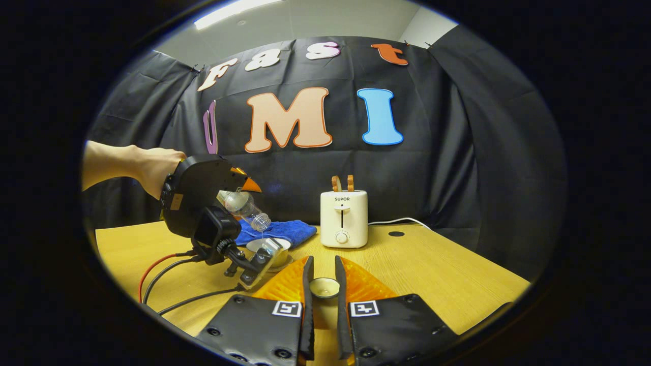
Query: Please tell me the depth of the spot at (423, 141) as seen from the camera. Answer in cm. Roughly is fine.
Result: 56 centimeters
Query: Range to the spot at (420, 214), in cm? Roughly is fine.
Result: 59 centimeters
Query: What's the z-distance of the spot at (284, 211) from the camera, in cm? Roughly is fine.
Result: 69 centimeters
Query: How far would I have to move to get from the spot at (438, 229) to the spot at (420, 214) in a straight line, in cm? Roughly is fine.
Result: 14 centimeters
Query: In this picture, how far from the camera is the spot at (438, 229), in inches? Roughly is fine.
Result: 23 inches
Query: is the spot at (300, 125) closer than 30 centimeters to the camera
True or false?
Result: False
